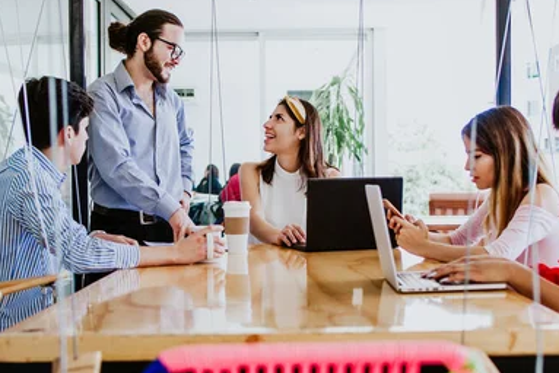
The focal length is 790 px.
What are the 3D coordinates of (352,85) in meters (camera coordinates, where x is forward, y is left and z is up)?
(8.23, -0.76, 1.05)

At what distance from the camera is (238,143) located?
332 inches

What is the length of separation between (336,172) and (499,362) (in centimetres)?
207

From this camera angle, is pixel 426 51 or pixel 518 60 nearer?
pixel 518 60

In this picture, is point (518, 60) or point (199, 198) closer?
point (518, 60)

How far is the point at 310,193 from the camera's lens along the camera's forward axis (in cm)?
227

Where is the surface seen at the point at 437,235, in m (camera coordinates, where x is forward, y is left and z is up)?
(2.59, -0.52, -0.16)

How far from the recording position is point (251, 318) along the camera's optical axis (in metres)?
1.23

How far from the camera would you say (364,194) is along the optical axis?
2.31 m

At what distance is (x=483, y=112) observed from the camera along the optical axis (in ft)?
7.46

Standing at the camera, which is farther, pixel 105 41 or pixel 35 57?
pixel 105 41

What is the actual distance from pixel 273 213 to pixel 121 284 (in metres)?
1.34

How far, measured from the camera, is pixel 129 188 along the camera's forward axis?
276 centimetres

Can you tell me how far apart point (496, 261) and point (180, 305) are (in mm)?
619

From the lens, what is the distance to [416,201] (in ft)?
35.6

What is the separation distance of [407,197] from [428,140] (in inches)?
56.4

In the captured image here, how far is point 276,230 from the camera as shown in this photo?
272 cm

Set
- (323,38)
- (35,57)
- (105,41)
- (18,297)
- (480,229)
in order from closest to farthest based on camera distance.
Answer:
(18,297)
(480,229)
(35,57)
(105,41)
(323,38)

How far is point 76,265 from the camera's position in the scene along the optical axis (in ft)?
6.29

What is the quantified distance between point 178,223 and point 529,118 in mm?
1150

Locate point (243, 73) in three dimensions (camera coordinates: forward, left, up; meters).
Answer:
(8.51, 0.39, 1.20)

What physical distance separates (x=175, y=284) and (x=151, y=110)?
1487 mm

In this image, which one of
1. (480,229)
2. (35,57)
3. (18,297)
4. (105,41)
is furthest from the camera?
(105,41)
